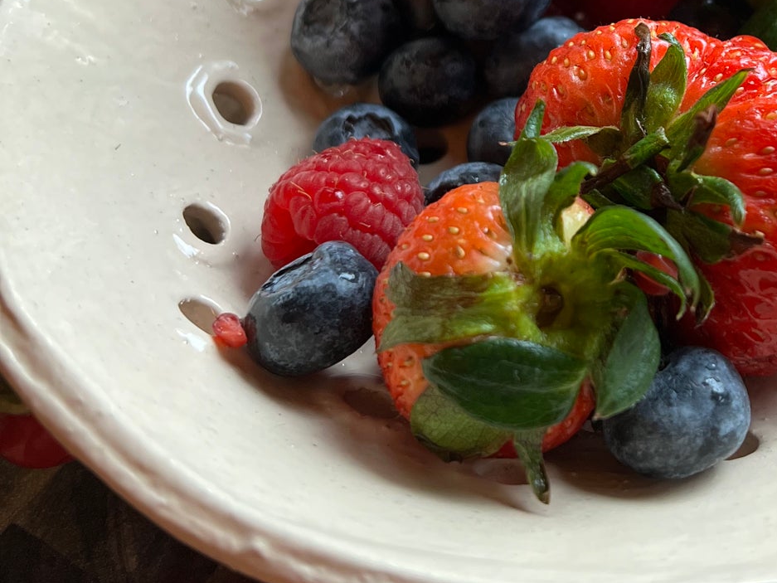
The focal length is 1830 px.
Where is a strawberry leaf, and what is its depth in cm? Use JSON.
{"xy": [508, 381], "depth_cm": 20.9}
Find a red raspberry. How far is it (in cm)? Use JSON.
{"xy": [342, 201], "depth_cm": 24.3}
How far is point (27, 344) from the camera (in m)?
0.208
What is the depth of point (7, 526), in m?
0.248
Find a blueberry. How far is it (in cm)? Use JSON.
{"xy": [682, 417], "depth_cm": 22.0}
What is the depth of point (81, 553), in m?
0.245
